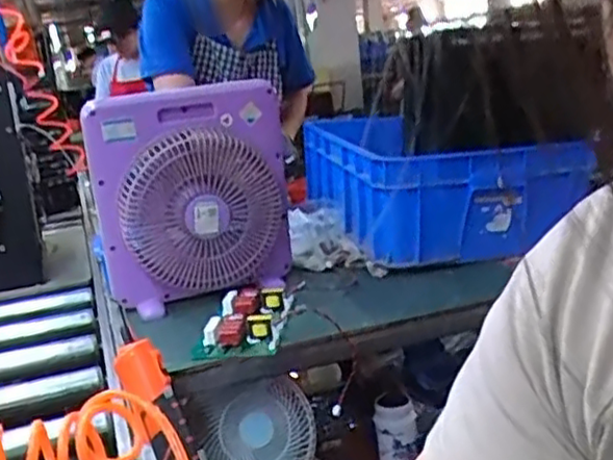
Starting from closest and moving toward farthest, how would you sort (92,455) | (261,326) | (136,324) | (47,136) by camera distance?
(92,455)
(261,326)
(136,324)
(47,136)

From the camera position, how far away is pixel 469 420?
29.2 centimetres

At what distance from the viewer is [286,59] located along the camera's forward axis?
175.6cm

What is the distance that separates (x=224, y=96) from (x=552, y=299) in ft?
2.984

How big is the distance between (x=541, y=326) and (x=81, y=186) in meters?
1.939

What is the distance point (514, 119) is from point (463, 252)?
9.44 inches

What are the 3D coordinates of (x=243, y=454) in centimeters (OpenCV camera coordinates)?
(-9.3, 32.9, 102.3)

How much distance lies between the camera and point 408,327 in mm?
1045

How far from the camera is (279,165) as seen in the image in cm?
118.6

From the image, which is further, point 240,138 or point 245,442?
point 240,138

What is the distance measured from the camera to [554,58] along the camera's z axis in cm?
119.5

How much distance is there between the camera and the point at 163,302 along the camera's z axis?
112.5 cm

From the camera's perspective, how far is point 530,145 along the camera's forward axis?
118.6 centimetres

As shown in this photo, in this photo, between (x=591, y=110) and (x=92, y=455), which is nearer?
(x=92, y=455)

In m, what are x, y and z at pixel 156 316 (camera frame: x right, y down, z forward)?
(-0.236, 0.137, 1.098)

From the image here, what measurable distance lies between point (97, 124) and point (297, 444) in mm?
572

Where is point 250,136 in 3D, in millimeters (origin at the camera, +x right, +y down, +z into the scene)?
(-92, -152, 1144)

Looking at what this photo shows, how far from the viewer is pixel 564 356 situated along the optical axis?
0.251 m

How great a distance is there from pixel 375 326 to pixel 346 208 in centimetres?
38.8

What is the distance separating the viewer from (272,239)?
115.2 cm

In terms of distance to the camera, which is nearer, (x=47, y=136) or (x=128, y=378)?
(x=128, y=378)

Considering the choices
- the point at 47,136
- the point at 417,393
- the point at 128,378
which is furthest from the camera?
the point at 47,136

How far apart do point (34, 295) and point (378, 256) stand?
2.185 ft
